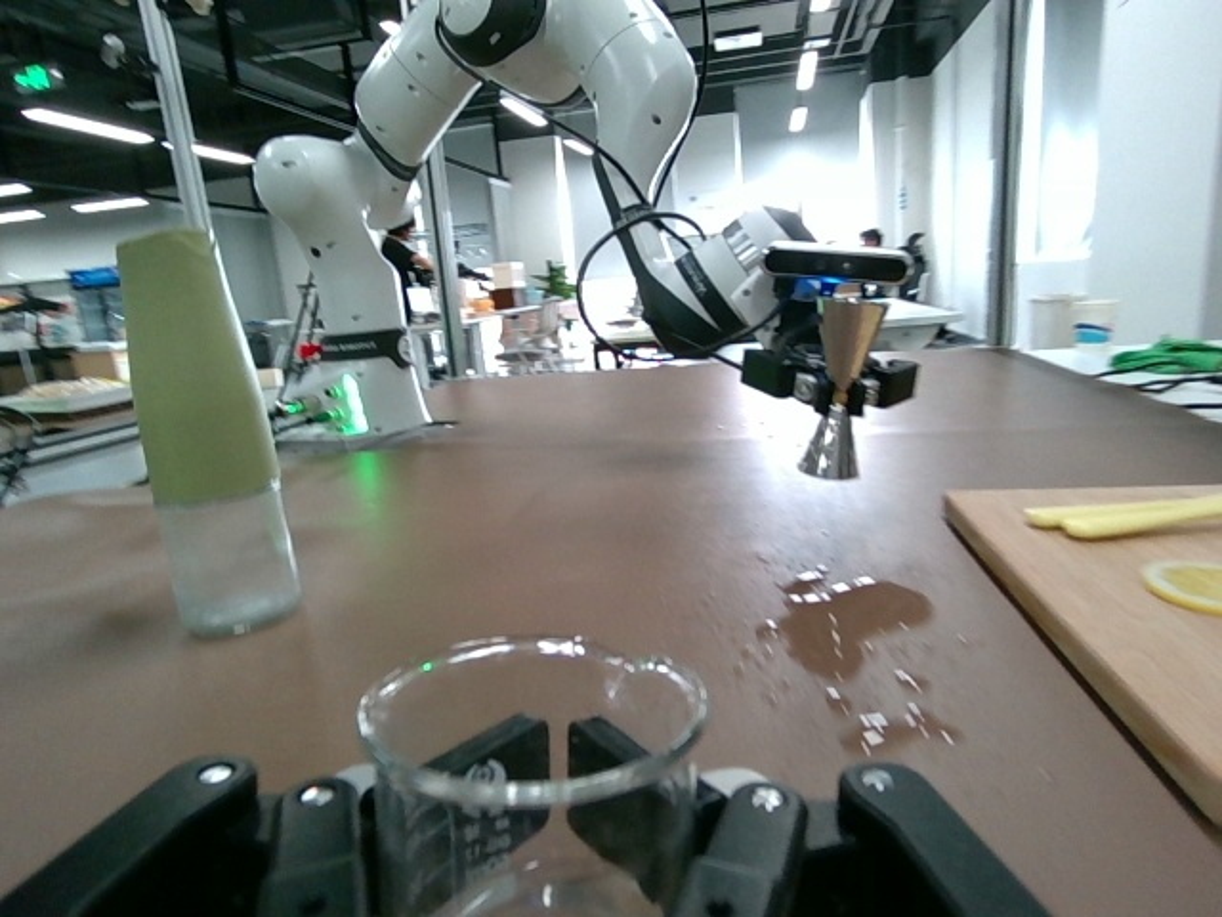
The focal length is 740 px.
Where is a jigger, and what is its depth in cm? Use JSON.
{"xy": [850, 319], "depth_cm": 47.8}
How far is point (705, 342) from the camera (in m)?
0.67
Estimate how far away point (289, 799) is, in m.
0.11
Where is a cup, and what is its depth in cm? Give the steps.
Pixel: (478, 807)
Opposite edges: (377, 776), (694, 776)
Apparent span = 694 − 377 = 317 px
Physical span ≈ 4.7 cm
Distance from the camera = focal length × physical span / apparent span = 740 × 4.7 / 317 = 11.0 cm
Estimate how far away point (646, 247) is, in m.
0.69
